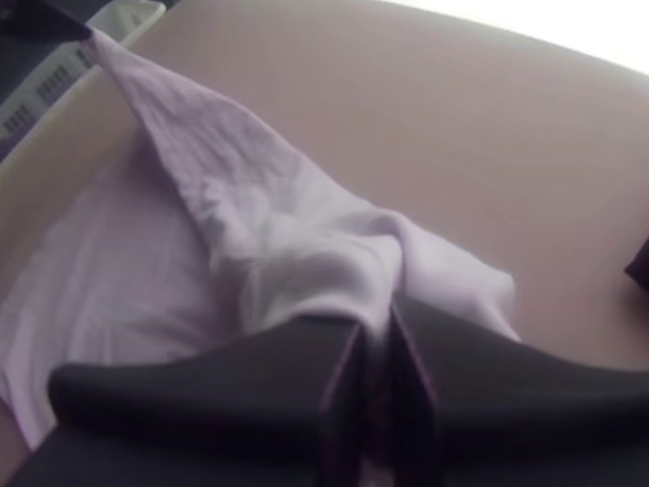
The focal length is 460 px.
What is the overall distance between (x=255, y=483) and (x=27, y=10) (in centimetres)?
55.6

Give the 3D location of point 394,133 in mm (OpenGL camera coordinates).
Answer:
(60, 95, -387)

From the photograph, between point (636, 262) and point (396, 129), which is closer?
point (636, 262)

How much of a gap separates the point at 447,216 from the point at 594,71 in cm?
20.1

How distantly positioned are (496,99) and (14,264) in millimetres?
619

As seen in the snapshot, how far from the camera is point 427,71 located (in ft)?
1.360

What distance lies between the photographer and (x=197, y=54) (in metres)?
0.612

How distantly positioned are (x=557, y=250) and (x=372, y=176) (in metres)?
0.160

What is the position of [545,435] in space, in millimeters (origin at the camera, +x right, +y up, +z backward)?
(21, -20, -40)

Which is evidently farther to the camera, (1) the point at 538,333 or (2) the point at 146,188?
(2) the point at 146,188

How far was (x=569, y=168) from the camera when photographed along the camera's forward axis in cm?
30.6

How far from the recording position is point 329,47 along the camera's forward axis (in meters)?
0.496

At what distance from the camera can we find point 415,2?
638 millimetres

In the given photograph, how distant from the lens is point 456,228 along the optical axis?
12.58 inches

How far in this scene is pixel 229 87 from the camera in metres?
0.524

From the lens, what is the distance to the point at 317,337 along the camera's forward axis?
2.75 inches

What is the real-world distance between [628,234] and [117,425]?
1.035ft

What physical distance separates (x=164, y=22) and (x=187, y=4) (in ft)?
0.179

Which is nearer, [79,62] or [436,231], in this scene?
[436,231]

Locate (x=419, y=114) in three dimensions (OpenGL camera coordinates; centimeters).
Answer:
(8.2, 11.3, -38.8)

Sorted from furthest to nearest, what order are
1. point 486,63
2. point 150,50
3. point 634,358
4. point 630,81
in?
point 150,50
point 486,63
point 630,81
point 634,358

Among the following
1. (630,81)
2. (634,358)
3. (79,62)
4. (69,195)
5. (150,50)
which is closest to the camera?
(634,358)

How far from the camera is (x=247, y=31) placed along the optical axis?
593 millimetres
